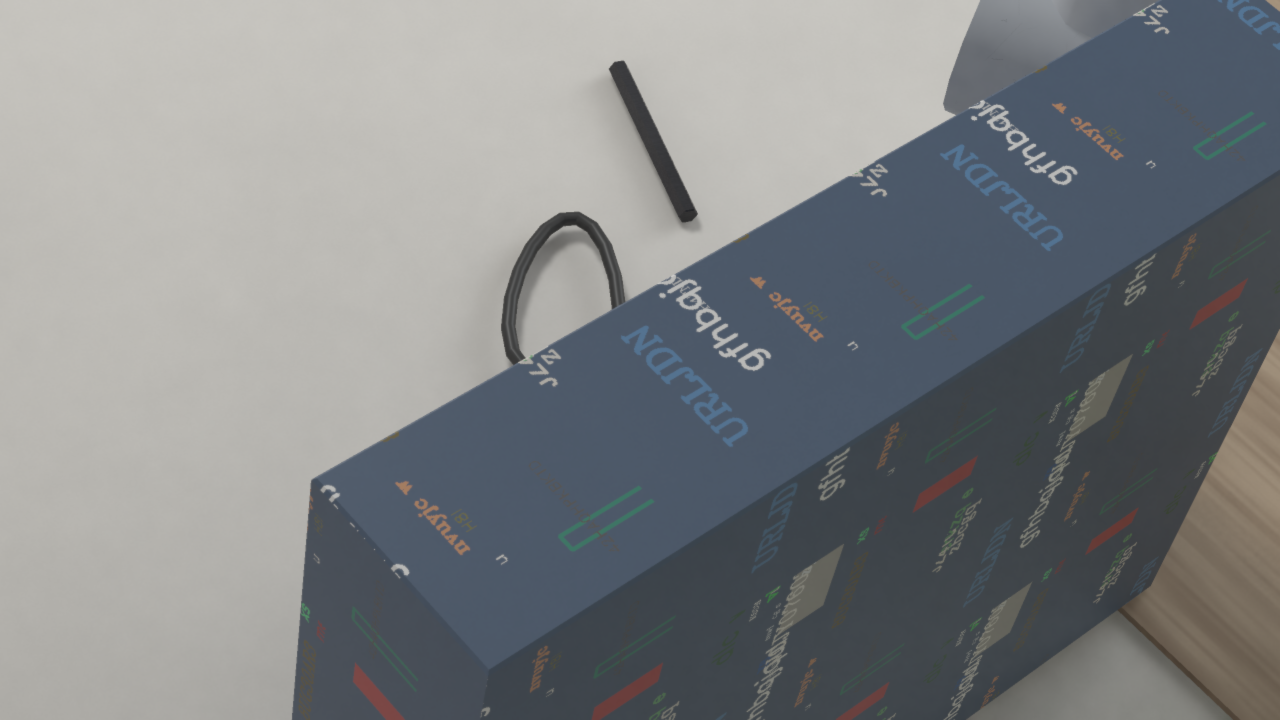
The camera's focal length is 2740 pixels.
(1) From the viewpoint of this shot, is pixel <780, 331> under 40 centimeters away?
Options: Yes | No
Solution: No
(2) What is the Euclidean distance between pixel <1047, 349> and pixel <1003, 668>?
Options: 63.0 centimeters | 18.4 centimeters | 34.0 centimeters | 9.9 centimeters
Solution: 18.4 centimeters
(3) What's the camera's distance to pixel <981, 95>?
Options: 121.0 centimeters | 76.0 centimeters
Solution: 76.0 centimeters
